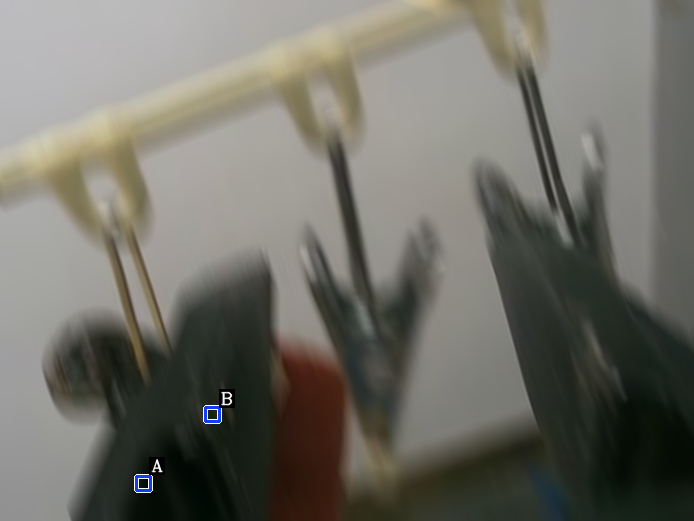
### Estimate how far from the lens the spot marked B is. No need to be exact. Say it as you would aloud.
seven centimetres

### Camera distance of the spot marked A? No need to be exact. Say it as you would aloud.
seven centimetres

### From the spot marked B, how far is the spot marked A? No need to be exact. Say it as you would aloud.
one centimetre

